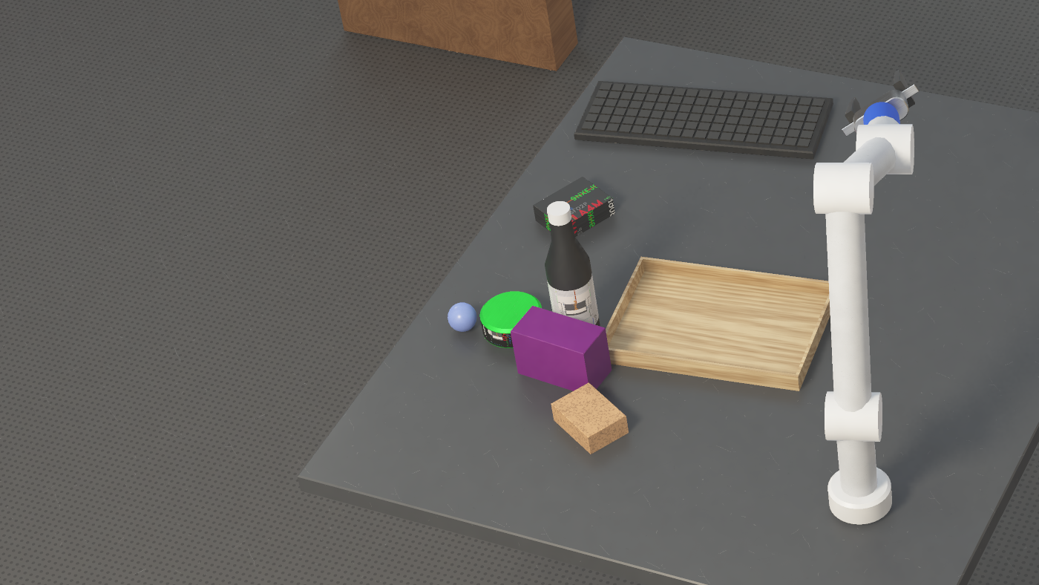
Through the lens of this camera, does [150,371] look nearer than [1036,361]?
No

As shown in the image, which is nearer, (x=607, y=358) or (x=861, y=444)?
(x=861, y=444)

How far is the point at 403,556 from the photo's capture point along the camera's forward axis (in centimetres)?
472.1

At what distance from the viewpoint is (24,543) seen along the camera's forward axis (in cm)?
486.6

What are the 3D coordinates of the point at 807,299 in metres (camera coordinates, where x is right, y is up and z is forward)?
(0.389, -0.009, 3.875)

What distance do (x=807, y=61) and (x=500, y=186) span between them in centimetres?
66.7

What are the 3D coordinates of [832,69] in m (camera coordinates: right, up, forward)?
(0.605, 0.432, 5.564)

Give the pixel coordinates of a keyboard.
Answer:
(705, 119)

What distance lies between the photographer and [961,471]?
11.794 ft

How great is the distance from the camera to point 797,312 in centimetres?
385.8

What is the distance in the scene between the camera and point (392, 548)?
473.7 centimetres

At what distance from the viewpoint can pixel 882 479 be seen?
3.553 metres

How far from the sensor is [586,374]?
148.23 inches

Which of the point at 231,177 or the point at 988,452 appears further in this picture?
the point at 231,177

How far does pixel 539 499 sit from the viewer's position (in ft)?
12.006

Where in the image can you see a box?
(589, 418)

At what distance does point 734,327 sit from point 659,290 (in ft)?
0.439

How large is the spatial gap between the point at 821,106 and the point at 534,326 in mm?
644

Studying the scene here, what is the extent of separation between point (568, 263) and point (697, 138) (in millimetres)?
476
